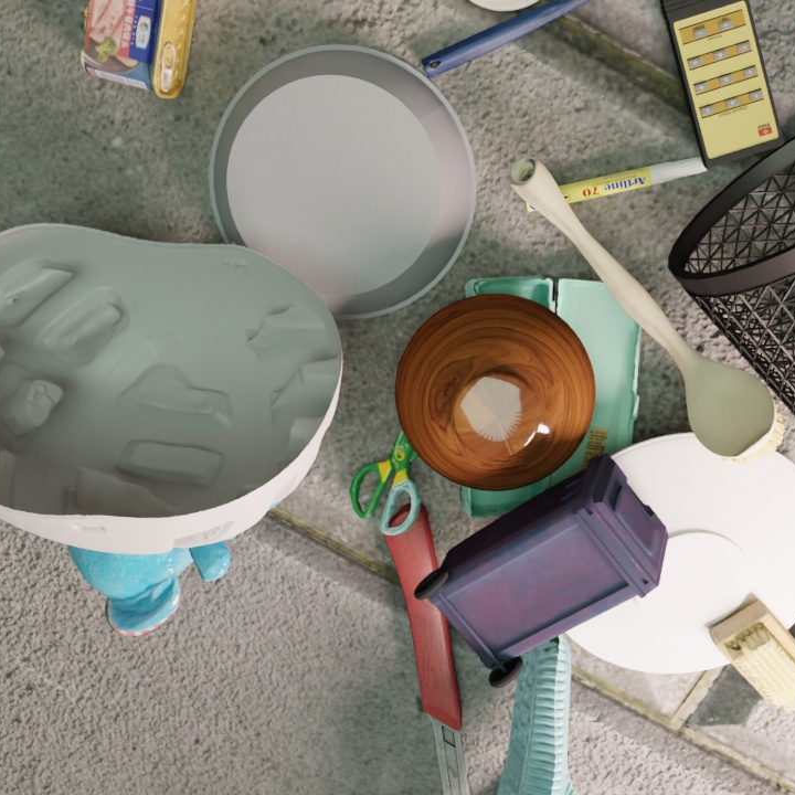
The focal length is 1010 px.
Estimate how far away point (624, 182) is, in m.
0.73
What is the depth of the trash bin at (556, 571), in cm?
72.8
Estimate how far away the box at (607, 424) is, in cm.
77.3
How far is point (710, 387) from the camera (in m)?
0.68
